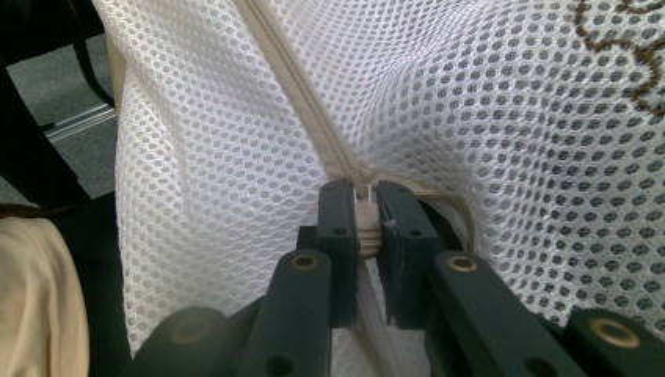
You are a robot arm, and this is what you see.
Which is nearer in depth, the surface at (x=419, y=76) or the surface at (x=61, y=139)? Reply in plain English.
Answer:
The surface at (x=419, y=76) is nearer the lens.
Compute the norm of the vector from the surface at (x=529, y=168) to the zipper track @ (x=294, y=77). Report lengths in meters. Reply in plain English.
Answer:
Somewhere around 0.080 m.
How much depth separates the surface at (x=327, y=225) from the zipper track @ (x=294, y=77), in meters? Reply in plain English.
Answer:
Just about 0.040 m.
